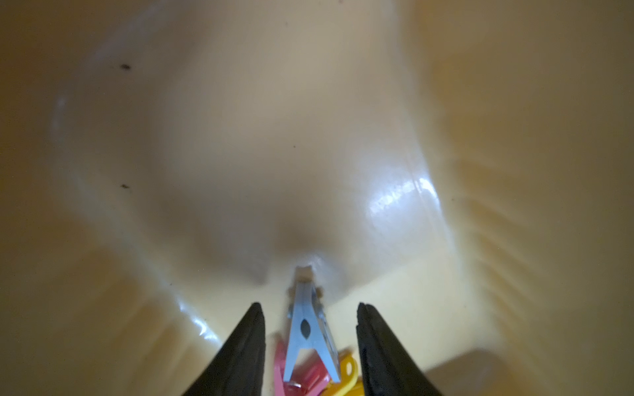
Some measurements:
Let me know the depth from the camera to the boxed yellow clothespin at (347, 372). 0.119 meters.
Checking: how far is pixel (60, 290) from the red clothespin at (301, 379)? 0.114 meters.
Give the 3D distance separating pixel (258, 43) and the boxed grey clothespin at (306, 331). 0.113 meters.
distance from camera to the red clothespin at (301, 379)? 0.123 meters.
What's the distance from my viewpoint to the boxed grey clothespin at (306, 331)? 0.105 meters.
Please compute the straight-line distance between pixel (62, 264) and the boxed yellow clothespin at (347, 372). 0.134 meters.
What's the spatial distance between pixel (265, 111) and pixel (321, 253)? 0.060 meters.
